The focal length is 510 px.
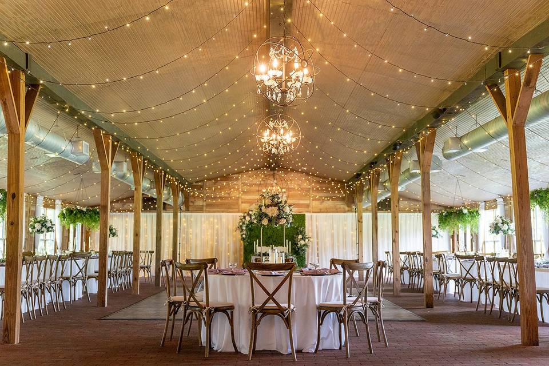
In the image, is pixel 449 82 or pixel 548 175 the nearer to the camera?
pixel 449 82

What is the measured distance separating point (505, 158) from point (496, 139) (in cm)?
418

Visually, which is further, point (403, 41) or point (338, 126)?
point (338, 126)

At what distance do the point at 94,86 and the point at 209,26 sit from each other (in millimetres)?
2206

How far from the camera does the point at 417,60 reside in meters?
7.79

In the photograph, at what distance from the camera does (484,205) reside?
1866 centimetres

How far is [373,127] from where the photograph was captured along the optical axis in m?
11.8

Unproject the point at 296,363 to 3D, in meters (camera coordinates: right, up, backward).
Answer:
(0.23, -1.91, -5.38)

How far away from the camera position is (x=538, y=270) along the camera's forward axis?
8.59 m

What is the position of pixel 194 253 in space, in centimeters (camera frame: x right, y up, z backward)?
(-319, -278, -2023)

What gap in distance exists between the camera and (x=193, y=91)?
10.1 m

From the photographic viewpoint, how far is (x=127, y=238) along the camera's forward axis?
2062 cm

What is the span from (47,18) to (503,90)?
7.26 m

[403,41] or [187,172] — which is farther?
[187,172]

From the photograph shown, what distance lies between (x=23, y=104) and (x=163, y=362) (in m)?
3.85

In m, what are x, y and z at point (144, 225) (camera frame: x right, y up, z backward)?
(-5.27, -1.73, -20.64)

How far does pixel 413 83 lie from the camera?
344 inches

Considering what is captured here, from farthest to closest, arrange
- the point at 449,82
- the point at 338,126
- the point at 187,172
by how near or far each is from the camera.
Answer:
1. the point at 187,172
2. the point at 338,126
3. the point at 449,82

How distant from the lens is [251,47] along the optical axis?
9.19m

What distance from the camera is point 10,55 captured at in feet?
20.2

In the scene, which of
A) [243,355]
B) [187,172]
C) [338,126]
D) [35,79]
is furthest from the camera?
[187,172]

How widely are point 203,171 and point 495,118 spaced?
11.6 metres

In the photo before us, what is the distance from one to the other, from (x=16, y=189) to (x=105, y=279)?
12.8 ft
